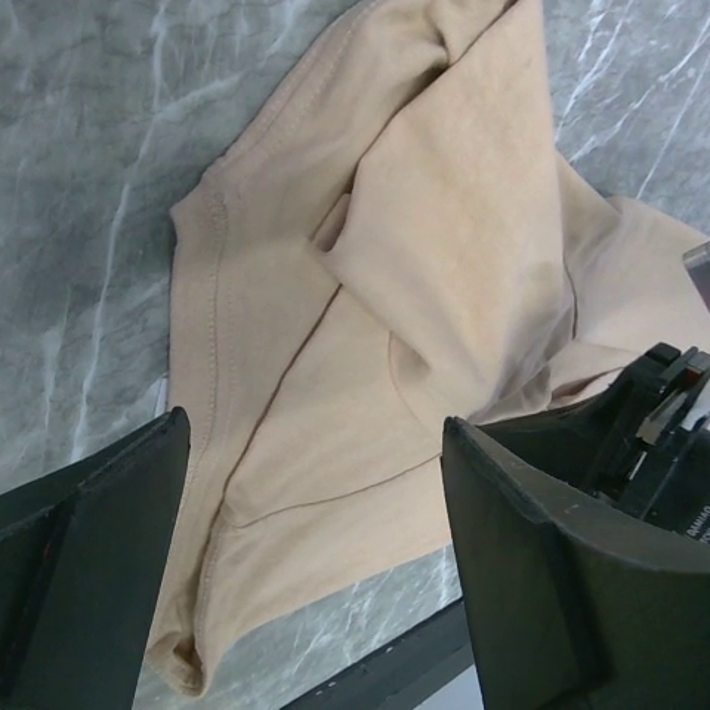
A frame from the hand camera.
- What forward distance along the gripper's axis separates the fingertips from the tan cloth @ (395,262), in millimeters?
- 98 mm in the pointing direction.
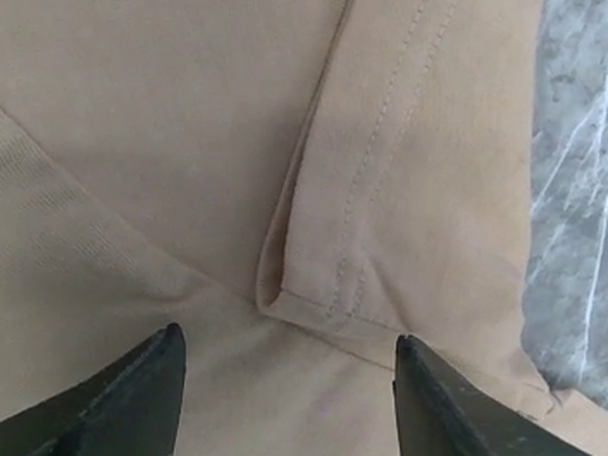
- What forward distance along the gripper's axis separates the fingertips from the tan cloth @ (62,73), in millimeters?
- 28 mm in the pointing direction.
